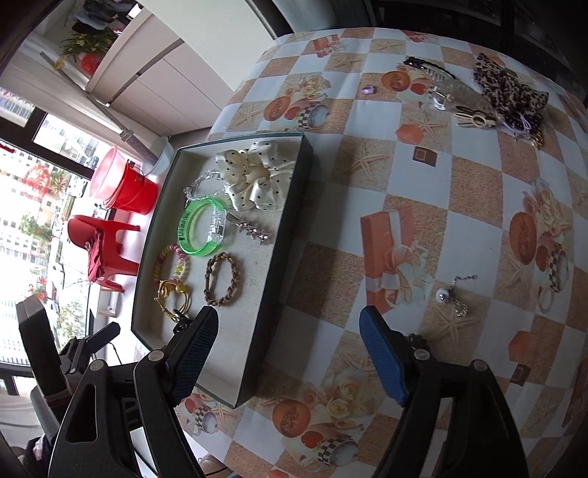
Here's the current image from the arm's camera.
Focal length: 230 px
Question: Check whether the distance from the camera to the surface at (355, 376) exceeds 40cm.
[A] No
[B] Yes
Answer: [A] No

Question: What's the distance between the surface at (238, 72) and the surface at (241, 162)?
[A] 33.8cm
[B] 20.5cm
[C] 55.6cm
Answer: [C] 55.6cm

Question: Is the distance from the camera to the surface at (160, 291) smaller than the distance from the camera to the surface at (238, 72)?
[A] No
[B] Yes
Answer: [B] Yes

